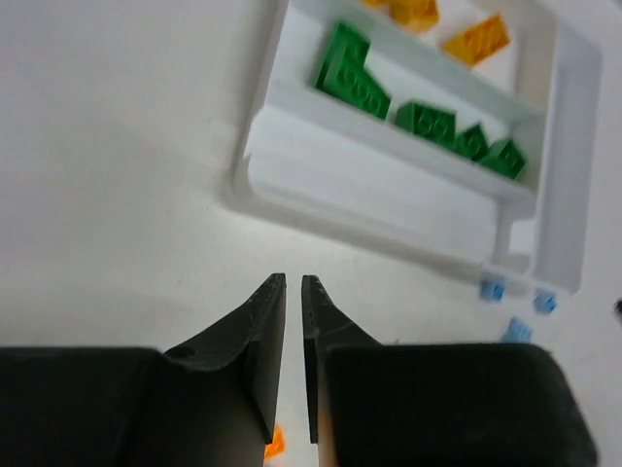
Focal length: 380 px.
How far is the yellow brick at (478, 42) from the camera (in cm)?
33.4
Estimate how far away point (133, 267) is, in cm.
22.9
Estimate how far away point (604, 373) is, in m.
0.444
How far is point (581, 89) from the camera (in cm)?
39.8
